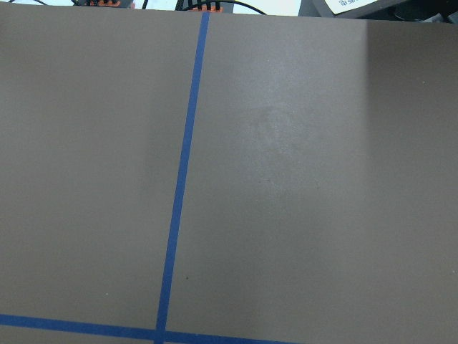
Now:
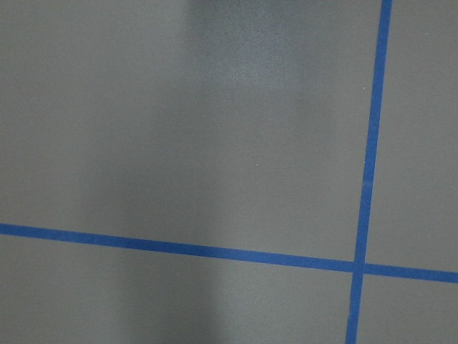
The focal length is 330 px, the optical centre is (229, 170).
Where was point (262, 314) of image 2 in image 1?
out of view
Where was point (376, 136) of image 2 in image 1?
out of view
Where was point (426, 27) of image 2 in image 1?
out of view
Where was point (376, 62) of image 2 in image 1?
out of view
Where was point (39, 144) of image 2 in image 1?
[255, 257]
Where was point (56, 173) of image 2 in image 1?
[273, 284]
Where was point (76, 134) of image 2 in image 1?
[289, 248]
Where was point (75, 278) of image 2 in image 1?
out of view
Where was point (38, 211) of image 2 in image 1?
[258, 321]
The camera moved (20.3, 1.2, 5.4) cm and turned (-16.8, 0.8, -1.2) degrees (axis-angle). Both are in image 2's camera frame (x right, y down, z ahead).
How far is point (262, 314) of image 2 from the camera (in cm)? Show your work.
Match in image 1: out of view, so can't triangulate
Depth by eye ≈ 31.0 cm
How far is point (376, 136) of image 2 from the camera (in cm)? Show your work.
Match in image 1: out of view, so can't triangulate
Depth by eye ≈ 31.1 cm
